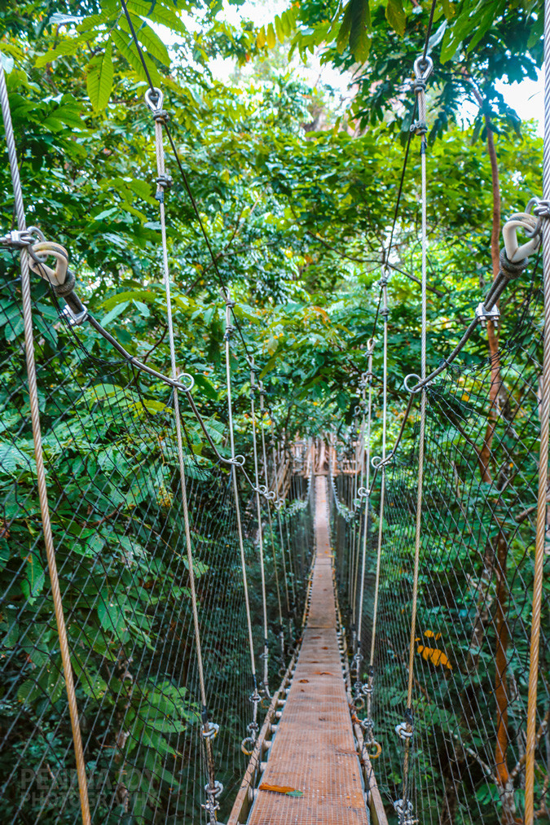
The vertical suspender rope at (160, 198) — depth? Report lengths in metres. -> I'd estimate 1.566 metres.
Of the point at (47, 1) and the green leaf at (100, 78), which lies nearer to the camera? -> The green leaf at (100, 78).
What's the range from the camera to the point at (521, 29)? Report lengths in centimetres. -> The camera is 180.5 centimetres from the point at (521, 29).
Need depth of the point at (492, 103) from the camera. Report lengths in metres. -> The point at (492, 103) sits about 2.170 metres away.
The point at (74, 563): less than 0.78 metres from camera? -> nope
